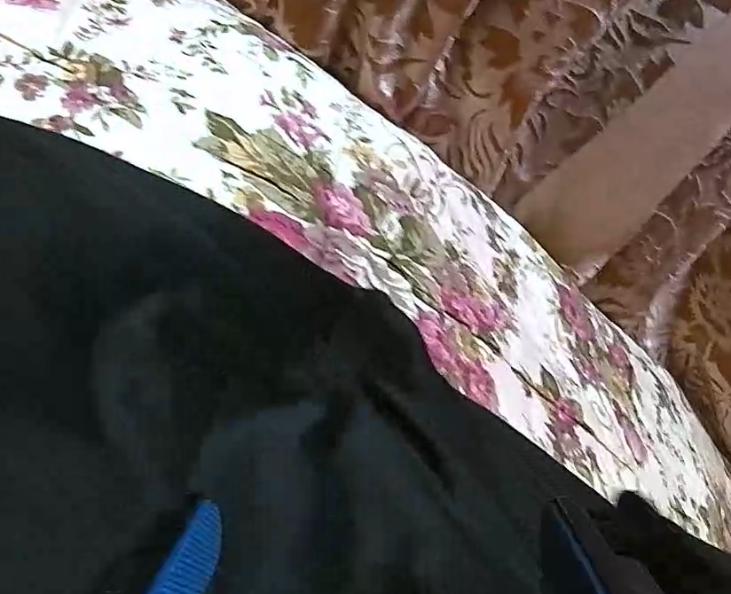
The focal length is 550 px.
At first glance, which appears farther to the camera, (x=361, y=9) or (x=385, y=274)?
(x=361, y=9)

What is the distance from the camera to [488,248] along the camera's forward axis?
45.0 centimetres

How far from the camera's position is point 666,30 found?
1.486 feet

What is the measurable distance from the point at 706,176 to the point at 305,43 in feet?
1.501

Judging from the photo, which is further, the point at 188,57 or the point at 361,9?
the point at 361,9

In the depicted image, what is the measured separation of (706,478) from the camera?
0.564 meters

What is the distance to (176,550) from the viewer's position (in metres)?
0.084

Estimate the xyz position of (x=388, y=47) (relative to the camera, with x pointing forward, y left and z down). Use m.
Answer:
(0.496, -0.021, -0.246)

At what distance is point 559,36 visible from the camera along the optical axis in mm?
428

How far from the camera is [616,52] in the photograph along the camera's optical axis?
1.631 ft

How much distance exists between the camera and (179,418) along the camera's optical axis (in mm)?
133

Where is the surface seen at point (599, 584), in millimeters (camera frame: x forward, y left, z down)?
(75, -39, 47)

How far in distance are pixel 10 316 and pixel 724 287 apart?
786mm

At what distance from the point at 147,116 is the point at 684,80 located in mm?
459

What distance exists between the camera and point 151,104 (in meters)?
0.255

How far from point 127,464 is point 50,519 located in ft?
0.081

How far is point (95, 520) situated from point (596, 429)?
390 mm

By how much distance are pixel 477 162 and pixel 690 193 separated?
0.256 meters

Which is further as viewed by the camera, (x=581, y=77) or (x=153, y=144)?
(x=581, y=77)

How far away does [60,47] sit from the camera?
23.6cm

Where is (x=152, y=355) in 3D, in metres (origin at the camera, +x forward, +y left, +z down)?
(0.137, 0.057, 0.015)

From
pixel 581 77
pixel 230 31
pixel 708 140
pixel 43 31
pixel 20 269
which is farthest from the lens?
pixel 581 77

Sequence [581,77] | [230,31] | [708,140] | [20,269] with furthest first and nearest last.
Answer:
[581,77] → [708,140] → [230,31] → [20,269]
